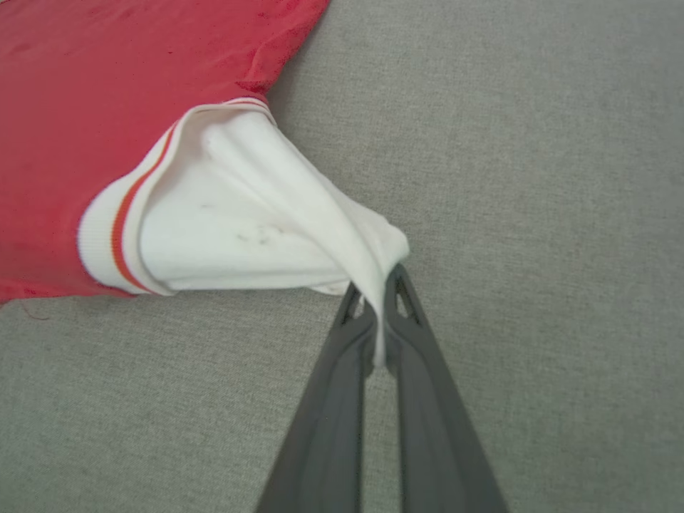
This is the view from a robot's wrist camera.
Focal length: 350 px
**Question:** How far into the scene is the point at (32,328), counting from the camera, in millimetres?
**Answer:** ~206 millimetres

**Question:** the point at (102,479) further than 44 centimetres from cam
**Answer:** No

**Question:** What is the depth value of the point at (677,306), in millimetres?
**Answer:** ~163 millimetres

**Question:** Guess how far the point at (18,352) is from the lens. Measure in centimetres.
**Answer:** ~20.4 centimetres

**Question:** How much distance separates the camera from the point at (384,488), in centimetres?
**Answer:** ~16.0 centimetres

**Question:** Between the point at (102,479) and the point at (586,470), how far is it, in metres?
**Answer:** ~0.236 metres

